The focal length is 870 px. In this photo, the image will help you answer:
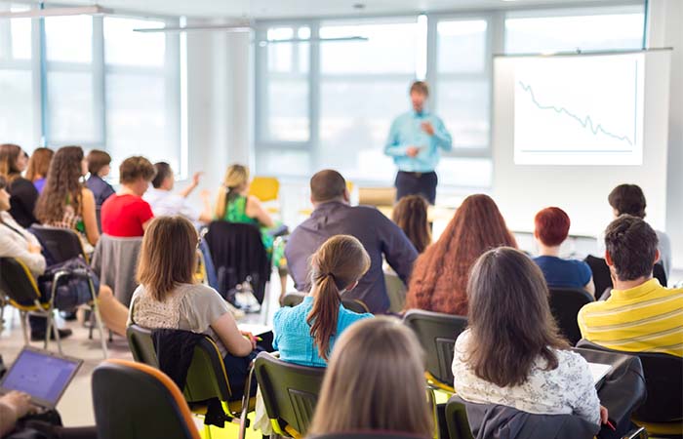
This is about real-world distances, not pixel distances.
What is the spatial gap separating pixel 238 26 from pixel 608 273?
15.8 feet

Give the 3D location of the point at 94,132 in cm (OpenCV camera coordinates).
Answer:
(-296, -105, 1048)

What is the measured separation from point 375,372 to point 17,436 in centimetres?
133

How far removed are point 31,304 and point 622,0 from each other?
6.70m

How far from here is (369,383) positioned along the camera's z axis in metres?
1.52

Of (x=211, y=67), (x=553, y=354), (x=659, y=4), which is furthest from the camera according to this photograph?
(x=211, y=67)

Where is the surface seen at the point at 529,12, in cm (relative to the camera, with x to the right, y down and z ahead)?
(207, -229, 964)

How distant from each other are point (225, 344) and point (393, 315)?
1.47 meters

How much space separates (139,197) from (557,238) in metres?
2.70

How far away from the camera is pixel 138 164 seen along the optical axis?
5.50 meters

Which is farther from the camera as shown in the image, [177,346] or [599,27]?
[599,27]

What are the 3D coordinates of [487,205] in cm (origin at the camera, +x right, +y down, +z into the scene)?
(67, -6, 401)

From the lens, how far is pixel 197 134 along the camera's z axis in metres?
11.6

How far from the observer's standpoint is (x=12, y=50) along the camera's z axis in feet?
31.0

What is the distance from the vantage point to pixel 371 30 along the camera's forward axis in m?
10.9

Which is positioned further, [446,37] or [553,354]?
[446,37]

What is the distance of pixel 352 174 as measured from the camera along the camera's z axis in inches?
435

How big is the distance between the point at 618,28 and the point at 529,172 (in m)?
2.17

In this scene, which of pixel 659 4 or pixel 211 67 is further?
pixel 211 67

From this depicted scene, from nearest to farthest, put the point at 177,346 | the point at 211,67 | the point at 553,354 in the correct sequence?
the point at 553,354 < the point at 177,346 < the point at 211,67

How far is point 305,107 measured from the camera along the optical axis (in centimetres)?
1133

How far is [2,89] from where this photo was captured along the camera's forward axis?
9.38 metres

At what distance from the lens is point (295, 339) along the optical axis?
2926mm
